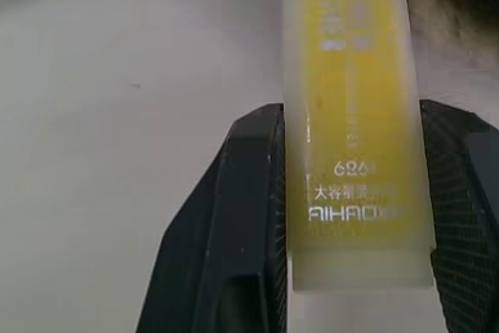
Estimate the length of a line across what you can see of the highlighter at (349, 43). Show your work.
Physical span ≈ 2.3 cm
Opposite edges: (284, 46), (410, 42)
Span in the image = √((410 − 284)² + (46 − 42)²) = 126 px
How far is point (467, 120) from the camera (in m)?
0.08
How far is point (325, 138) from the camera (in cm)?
8.3
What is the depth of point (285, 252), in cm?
7.6
